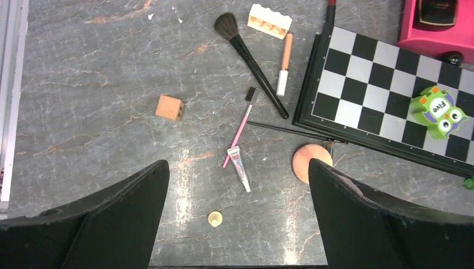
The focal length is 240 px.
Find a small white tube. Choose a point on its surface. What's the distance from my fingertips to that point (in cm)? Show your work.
Where the fingertips would meet: at (237, 165), depth: about 14.9 cm
Small white tube: at (283, 73), depth: about 37.7 cm
Forward = object depth - fingertip depth = 37.7 - 14.9 = 22.8 cm
Right of the fingertips: about 6.9 cm
Down from the fingertips: about -11.5 cm
Distance = sqrt(forward^2 + right^2 + down^2) = sqrt(22.8^2 + 6.9^2 + (-11.5)^2) = 26.5 cm
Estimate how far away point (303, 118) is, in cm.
34.8
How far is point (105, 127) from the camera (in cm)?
36.3
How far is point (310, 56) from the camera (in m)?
0.392
